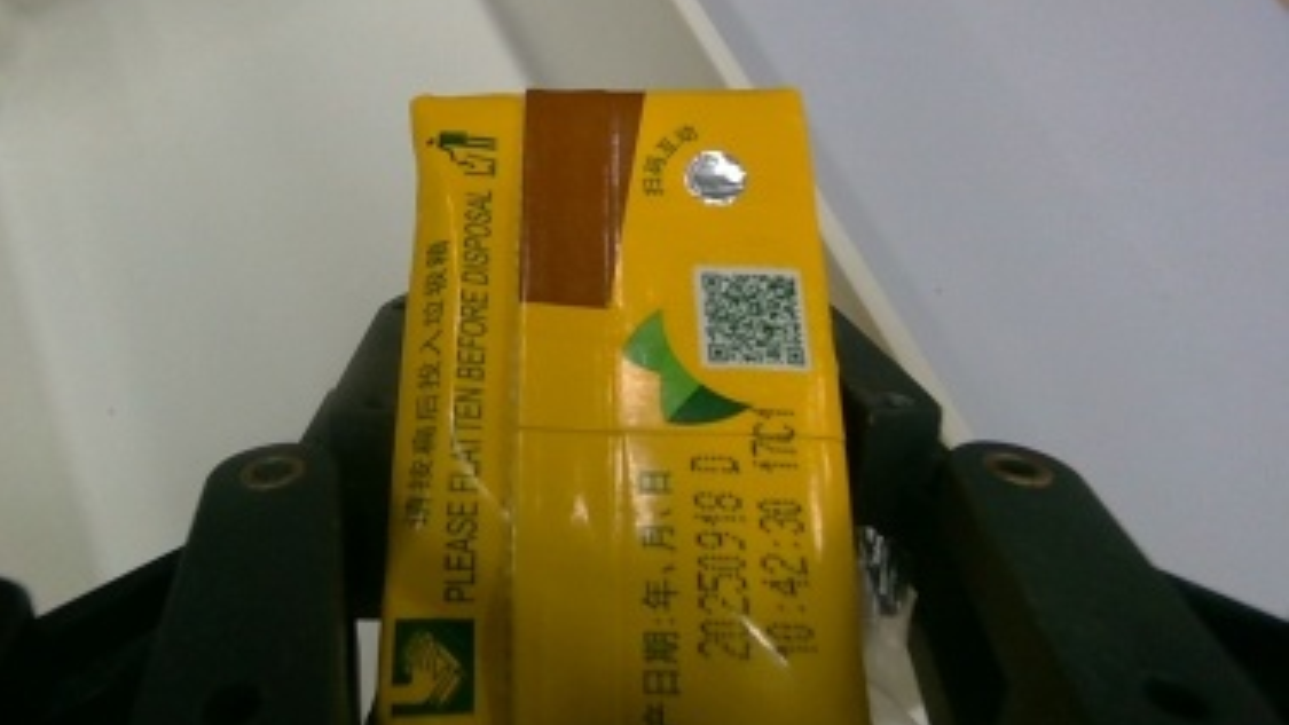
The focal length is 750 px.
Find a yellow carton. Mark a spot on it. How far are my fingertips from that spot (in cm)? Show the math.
Where the fingertips would meet: pixel (618, 365), depth ≈ 11.2 cm
Yellow carton: pixel (623, 541), depth ≈ 7.0 cm
Ahead = object depth - fingertip depth = 7.0 - 11.2 = -4.2 cm
Right of the fingertips ≈ -0.3 cm
Down from the fingertips ≈ 1.4 cm
Total distance = sqrt(ahead^2 + right^2 + down^2) = sqrt((-4.2)^2 + (-0.3)^2 + 1.4^2) = 4.4 cm
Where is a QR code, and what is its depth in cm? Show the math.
Position in the image: (751, 297)
Edges: (699, 319), (802, 319)
Size in the image = 802 - 699 = 103 px
Physical size ≈ 1.1 cm
Distance = focal length * physical size / size in the image = 750 * 1.1 / 103 = 8.0 cm
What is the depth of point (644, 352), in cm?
7.5
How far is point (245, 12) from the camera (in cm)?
25.2
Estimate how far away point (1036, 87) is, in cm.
24.1
